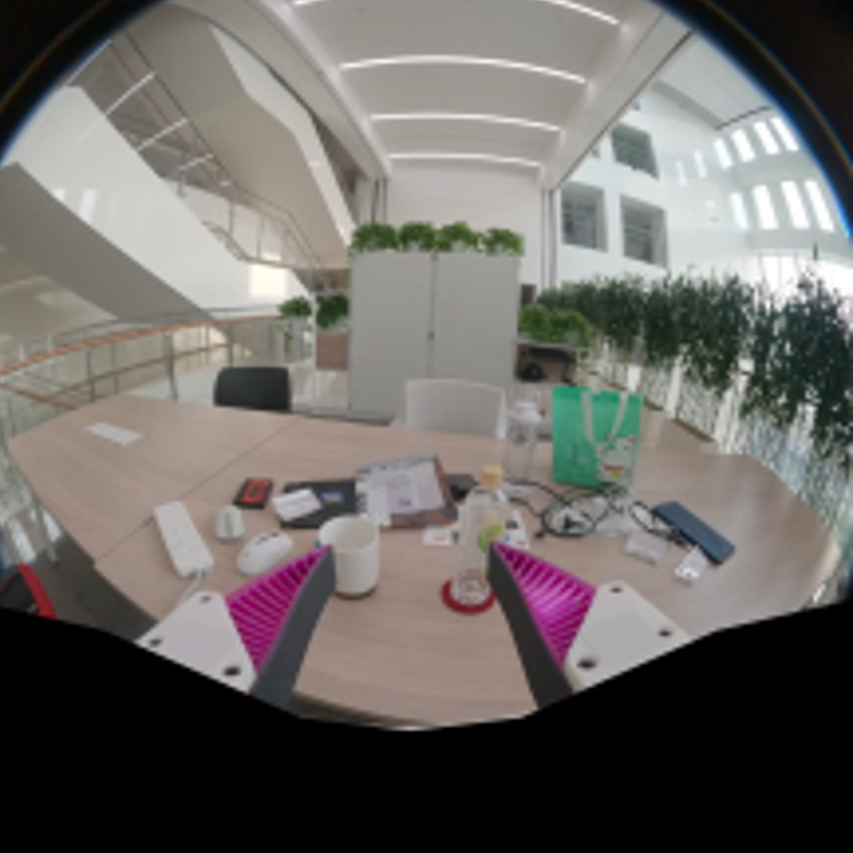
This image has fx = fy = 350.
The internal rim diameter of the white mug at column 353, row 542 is 76 mm.
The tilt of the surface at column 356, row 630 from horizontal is 0°.
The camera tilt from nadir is 71°.
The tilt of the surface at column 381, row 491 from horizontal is 9°.
